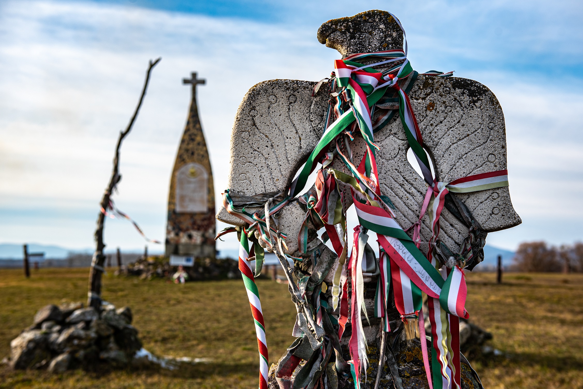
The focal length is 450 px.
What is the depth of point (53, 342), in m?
5.699
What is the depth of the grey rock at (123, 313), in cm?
657.0
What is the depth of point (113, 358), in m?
5.688
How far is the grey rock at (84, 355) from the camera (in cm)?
559.4
